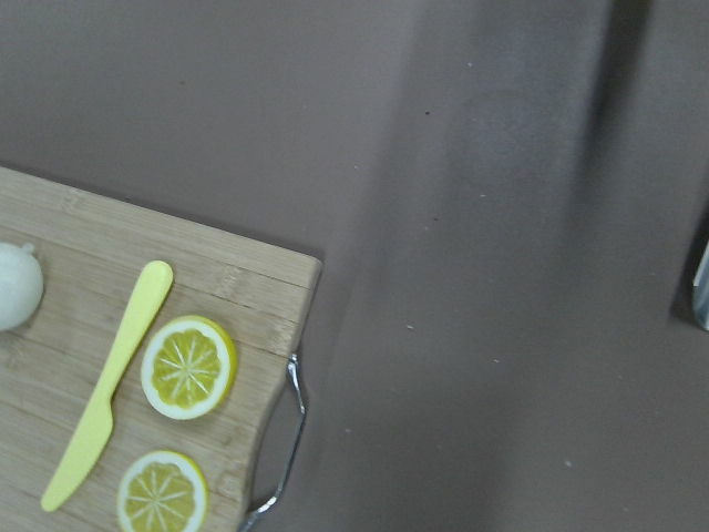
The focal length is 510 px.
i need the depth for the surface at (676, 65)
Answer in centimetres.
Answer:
32.1 cm or so.
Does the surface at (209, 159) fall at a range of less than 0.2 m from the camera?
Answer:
nope
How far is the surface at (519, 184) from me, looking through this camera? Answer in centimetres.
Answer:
32.6 cm, roughly.
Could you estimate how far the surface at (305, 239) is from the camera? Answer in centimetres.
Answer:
About 34.5 cm.
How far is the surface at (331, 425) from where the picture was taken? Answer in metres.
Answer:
I'd say 0.322 m.
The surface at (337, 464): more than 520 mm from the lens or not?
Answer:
nope
